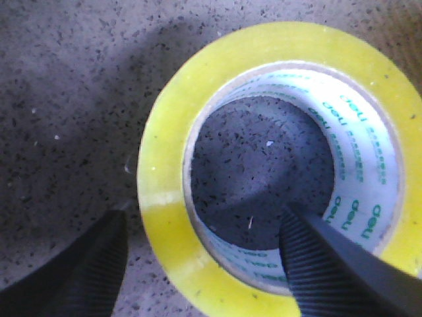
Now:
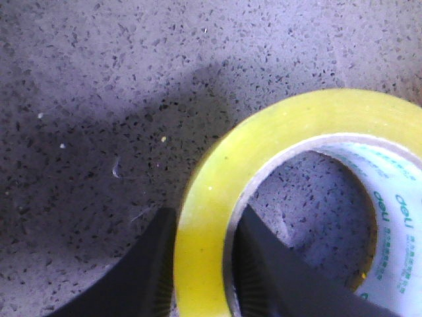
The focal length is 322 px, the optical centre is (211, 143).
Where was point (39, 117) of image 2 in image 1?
[33, 112]
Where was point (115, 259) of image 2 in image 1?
hidden
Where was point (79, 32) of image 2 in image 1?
[63, 30]
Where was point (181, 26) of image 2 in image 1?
[158, 15]
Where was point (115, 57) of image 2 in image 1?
[98, 51]
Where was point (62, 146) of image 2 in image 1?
[56, 137]
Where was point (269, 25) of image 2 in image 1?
[242, 7]
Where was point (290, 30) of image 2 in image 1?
[263, 11]
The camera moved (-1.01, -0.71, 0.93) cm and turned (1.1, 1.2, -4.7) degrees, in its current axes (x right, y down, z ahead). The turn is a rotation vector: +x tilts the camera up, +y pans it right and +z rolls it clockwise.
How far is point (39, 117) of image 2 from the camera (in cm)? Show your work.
Match in image 1: (33, 112)
Lens distortion: small
With the camera's turn undone = (33, 112) rotated by (-1.1, -1.2, 4.7) degrees = (27, 103)
Shift in y = 103 - 117 = -14 px
Pixels from centre = 103 - 143 = -40 px
Depth = (focal length × move down - pixels from centre × move ahead) / shift = (322 × (-0.71) - (-40) × 0.93) / (-14) = (-228.62 - (-37.2)) / (-14) = -191.42 / (-14) = 13.7 cm
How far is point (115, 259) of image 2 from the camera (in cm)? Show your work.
Match in image 1: hidden, so can't triangulate
Estimated depth ≈ 14.0 cm
